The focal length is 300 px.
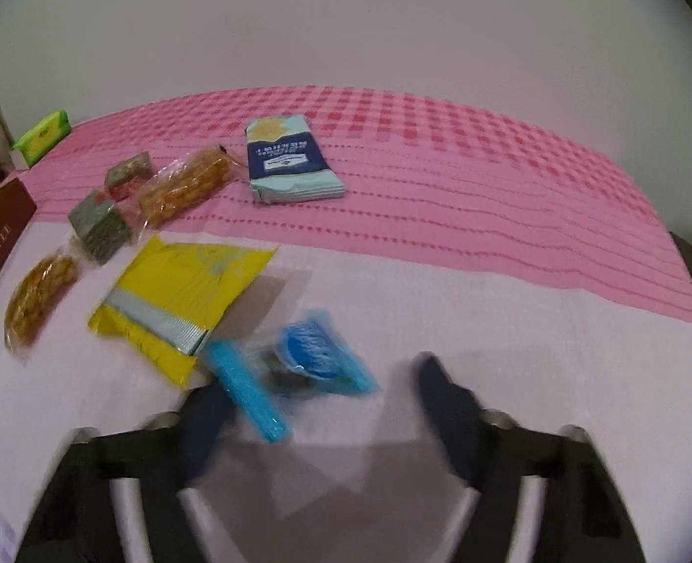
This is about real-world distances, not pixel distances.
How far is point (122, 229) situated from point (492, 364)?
23.5 centimetres

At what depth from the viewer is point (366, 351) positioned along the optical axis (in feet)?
0.424

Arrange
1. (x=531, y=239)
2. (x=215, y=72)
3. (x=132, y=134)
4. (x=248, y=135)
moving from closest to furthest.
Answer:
(x=531, y=239) < (x=248, y=135) < (x=132, y=134) < (x=215, y=72)

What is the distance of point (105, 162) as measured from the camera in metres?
0.249

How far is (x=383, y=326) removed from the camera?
0.137 metres

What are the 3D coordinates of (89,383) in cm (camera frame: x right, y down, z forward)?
(-13.2, 5.4, 10.8)

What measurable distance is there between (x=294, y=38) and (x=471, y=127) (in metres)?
0.246

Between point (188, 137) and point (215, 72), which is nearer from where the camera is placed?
point (188, 137)

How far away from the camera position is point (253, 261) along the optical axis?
134mm

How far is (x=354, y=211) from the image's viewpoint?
0.184 m

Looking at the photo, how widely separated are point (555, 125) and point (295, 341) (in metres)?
0.437

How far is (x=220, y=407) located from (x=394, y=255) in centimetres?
11.5

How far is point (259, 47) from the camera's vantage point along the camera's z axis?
303 millimetres

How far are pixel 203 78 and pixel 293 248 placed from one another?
15.04 inches

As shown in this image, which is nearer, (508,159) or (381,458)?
(381,458)

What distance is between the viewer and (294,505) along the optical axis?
0.089 m

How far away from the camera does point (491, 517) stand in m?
0.043

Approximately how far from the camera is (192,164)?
18.6cm

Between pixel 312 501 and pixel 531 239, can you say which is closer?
pixel 312 501

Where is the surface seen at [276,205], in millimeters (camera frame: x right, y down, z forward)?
(-44, -49, 187)

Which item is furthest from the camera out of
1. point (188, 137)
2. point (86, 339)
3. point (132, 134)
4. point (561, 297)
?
point (132, 134)

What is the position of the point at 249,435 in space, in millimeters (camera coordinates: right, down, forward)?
(-38, 61, 105)

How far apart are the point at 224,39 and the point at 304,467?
0.471 m
